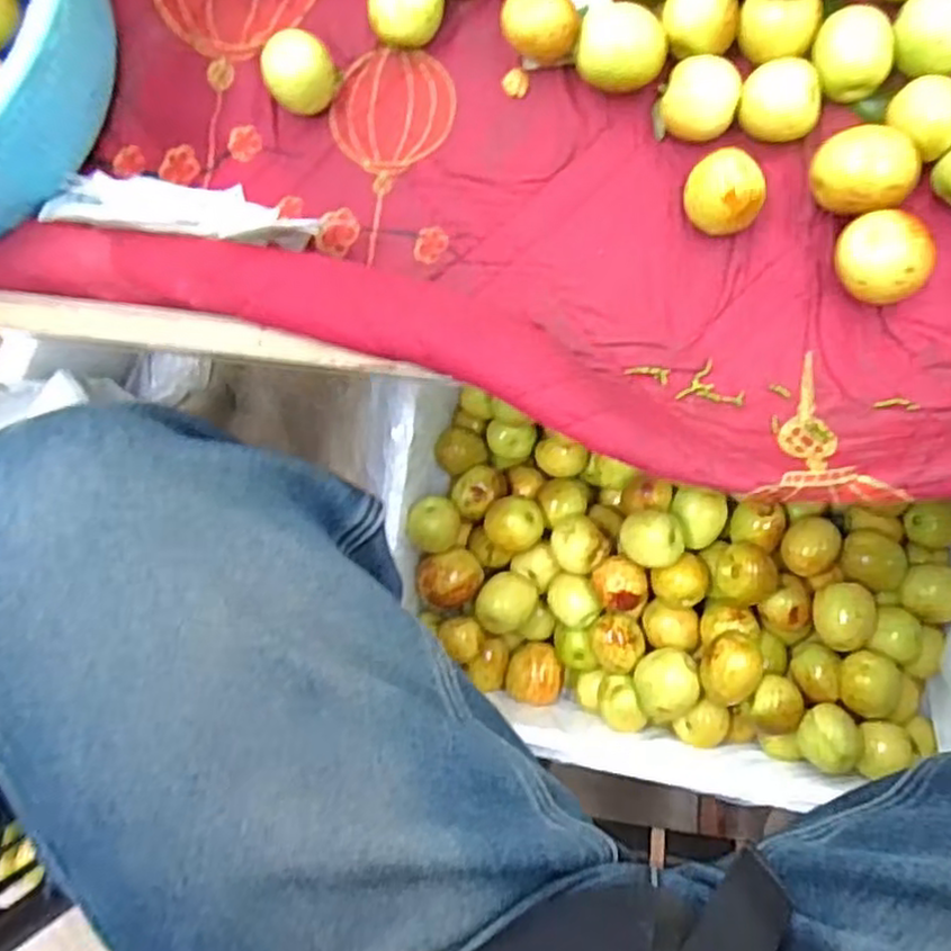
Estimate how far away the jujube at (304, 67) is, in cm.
37.6
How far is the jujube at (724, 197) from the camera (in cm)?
35.7
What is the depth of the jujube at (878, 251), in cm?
34.2
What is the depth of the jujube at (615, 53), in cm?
36.3
